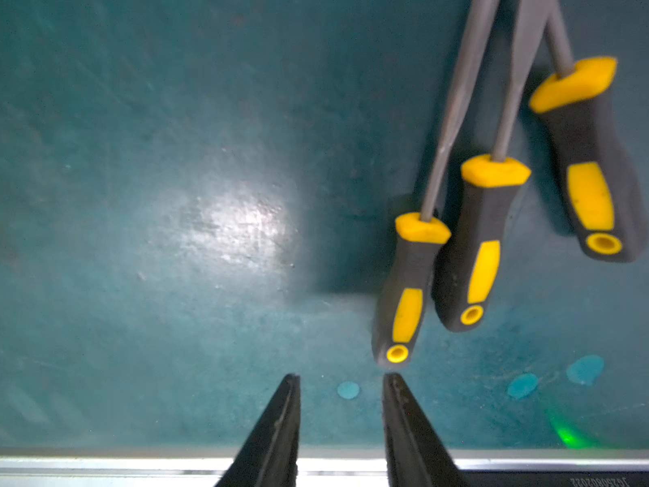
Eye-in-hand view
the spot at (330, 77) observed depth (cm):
8.2
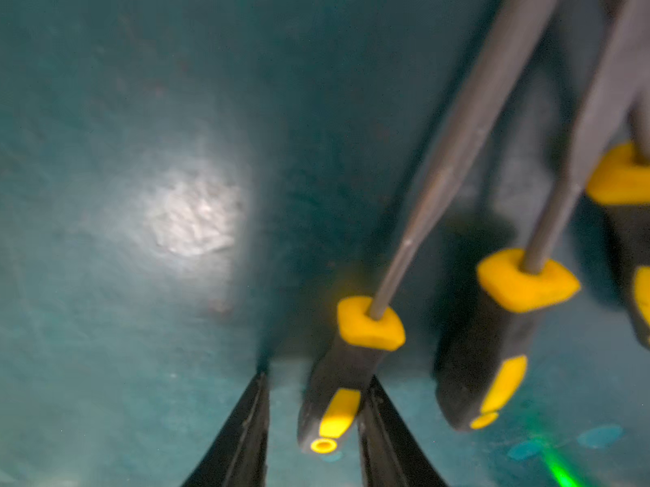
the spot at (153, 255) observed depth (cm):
6.7
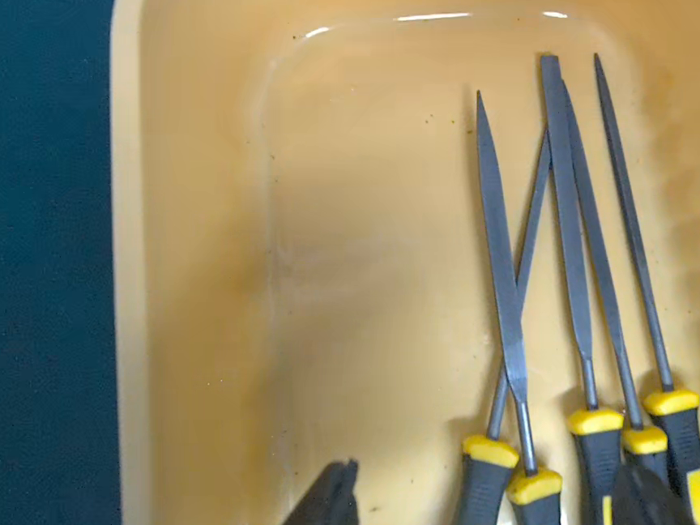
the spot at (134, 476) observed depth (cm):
12.1
